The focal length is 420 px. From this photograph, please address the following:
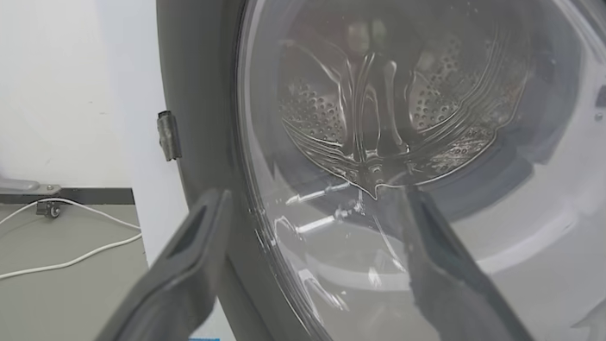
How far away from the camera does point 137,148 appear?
0.447 meters

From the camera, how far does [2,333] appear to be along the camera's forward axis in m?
0.797

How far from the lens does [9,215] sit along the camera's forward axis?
1.163m

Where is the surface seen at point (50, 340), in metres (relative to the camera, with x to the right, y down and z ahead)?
(-0.462, 0.312, 0.780)

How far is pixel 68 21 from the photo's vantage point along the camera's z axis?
3.187 ft

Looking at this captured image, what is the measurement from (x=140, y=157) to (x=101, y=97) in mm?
694

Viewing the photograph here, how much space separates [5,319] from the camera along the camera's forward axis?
828mm

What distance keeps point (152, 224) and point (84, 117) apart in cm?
72.7

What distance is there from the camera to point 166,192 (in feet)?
1.542

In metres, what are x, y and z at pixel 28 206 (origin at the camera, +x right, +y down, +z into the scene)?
(-0.755, 0.101, 1.186)

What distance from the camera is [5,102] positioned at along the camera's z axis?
3.522 ft

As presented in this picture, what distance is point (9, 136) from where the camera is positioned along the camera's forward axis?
1.115m

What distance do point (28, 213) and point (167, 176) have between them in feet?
3.068

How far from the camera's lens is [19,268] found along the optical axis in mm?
964

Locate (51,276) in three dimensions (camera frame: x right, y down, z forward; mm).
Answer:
(-551, 233, 940)
